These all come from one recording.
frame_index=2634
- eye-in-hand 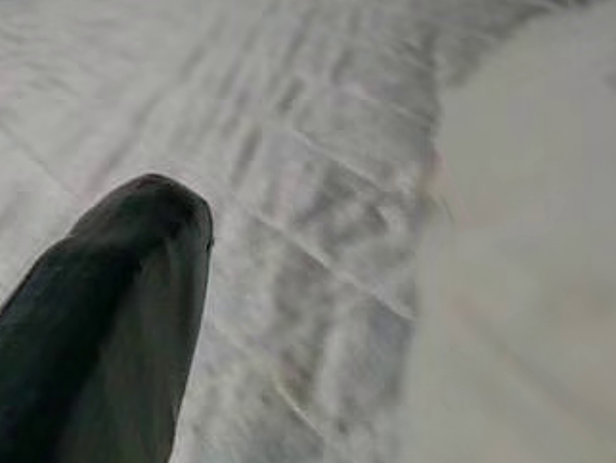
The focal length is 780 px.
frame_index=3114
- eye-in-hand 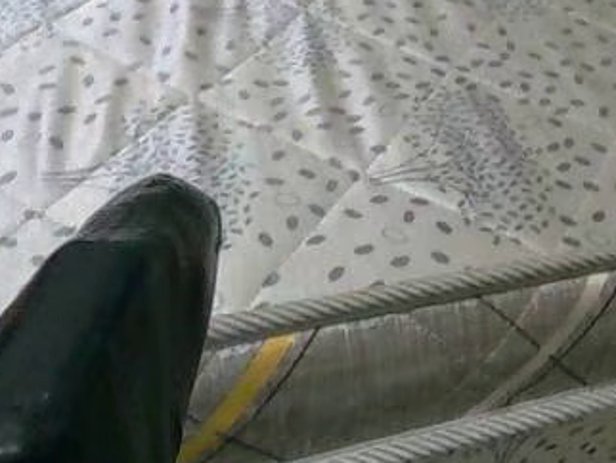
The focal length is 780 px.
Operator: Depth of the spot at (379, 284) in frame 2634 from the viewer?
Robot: 21.4 inches
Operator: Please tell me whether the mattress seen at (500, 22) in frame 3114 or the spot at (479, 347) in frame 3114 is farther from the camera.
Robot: The mattress seen at (500, 22) in frame 3114
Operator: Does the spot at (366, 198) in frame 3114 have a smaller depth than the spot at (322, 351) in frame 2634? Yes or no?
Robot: Yes
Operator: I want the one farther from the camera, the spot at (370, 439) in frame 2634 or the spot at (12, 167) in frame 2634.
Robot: The spot at (12, 167) in frame 2634
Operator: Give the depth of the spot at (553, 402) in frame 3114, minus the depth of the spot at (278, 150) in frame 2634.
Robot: -14.5 inches
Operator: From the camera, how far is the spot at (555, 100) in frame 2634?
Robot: 15.6 inches
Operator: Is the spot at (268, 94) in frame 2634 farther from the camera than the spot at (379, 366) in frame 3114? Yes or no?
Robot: Yes
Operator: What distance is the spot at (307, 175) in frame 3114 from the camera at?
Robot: 14.5 inches
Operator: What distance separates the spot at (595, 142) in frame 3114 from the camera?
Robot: 15.8 inches
